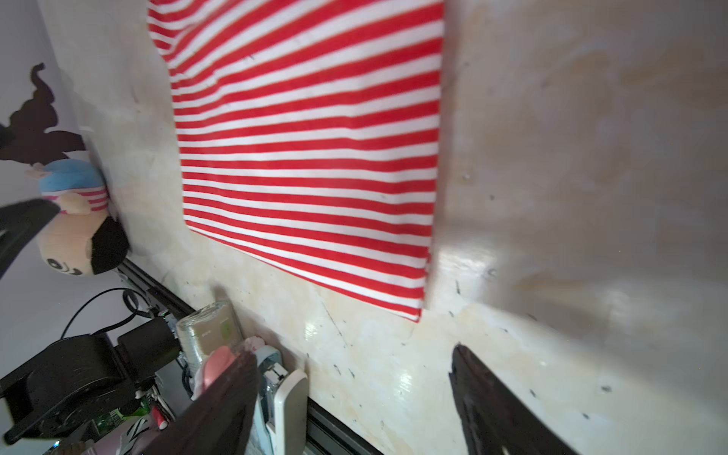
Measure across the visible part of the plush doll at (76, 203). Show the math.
True span: about 17.0 cm
Endpoints: (69, 159), (88, 274)
Span in pixels = sqrt((88 - 69)^2 + (274 - 159)^2) = 117 px
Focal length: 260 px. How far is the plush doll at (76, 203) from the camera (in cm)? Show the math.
Depth = focal length * true span / span in pixels = 260 * 17.0 / 117 = 37.8 cm
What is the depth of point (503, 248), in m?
0.10
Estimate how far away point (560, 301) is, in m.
0.10
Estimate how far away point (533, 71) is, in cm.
8.3
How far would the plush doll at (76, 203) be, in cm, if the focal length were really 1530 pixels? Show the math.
Depth = focal length * true span / span in pixels = 1530 * 17.0 / 117 = 222.3 cm
